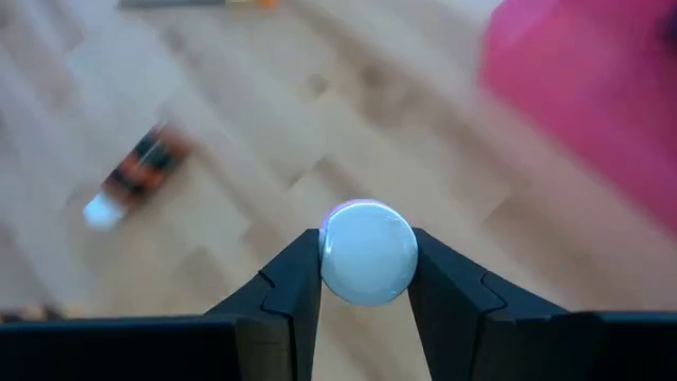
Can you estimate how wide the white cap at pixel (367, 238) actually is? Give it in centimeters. 2.6 cm
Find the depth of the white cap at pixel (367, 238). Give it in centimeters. 9.0 cm
